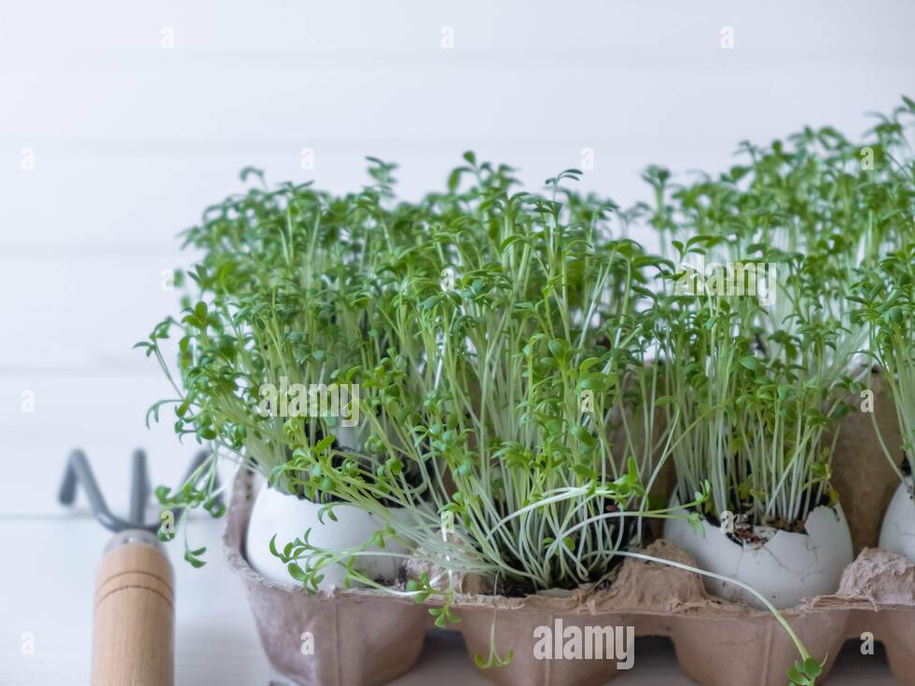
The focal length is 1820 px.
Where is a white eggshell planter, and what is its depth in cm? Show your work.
Position in the image: (769, 557)
Edges: (663, 533), (850, 560)
Span in the image = √((850 - 663)² + (560 - 533)²) = 189 px
Real span ≈ 4.2 cm
Depth = focal length × real span / span in the image = 1820 × 4.2 / 189 = 40.4 cm
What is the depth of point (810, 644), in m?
0.40
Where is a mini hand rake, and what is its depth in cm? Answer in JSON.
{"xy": [130, 648], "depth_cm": 40.3}
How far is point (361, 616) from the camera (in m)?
0.41
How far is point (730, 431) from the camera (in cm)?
40.9
